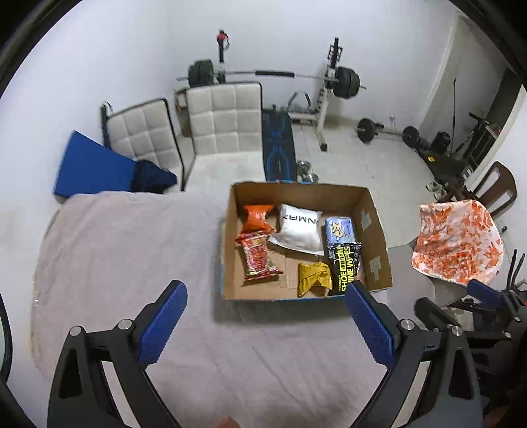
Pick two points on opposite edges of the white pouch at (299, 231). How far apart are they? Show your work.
True size ~ 9.7 cm
Endpoints: (295, 250), (304, 209)
Apparent size = sqrt((304 - 295)**2 + (250 - 209)**2) = 42 px
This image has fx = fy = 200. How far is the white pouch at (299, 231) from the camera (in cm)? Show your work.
Distance from the camera = focal length * true size / apparent size = 200 * 9.7 / 42 = 46.2 cm
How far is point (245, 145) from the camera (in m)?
1.080
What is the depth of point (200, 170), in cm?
103.1
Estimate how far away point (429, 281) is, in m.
0.714
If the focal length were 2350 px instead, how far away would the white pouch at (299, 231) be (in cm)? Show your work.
Distance from the camera = focal length * true size / apparent size = 2350 * 9.7 / 42 = 542.7 cm
